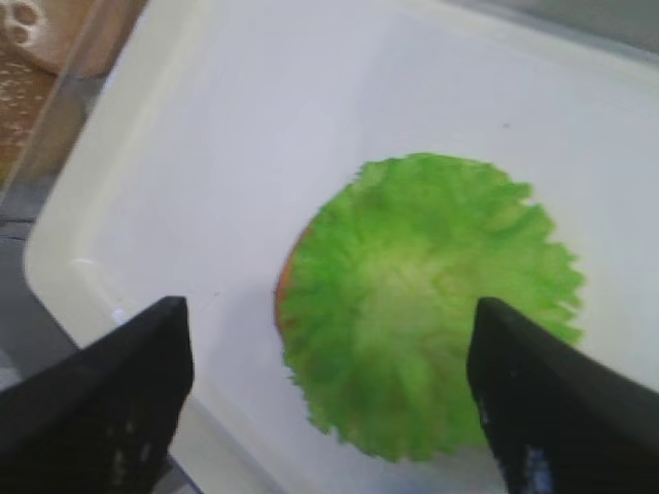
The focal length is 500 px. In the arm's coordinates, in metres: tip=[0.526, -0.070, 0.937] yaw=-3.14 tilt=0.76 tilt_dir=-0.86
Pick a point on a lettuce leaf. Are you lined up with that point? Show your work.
Lettuce leaf: at (428, 305)
Where the gripper would land if lowered straight down: (436, 329)
Gap right in the image ≈ -0.003 m
Gap up in the image ≈ 0.009 m
Image right, in the arm's axes = (cos(yaw), sin(yaw)) = (cos(-3.14), sin(-3.14)) = (-1.000, -0.002)
Image up, in the arm's axes = (-sin(yaw), cos(yaw)) = (0.002, -1.000)
Move = gap right × image right + gap up × image up = -0.003 × (-1.000, -0.002) + 0.009 × (0.002, -1.000) = (0.003, -0.009) m
New position = tip + move = (0.526, -0.070) + (0.003, -0.009) = (0.529, -0.079) m
Distance to move = √(0.003² + (-0.009)²) = 0.009 m
Lined up (within 0.02 m)? 0.009 < 0.02, so yes
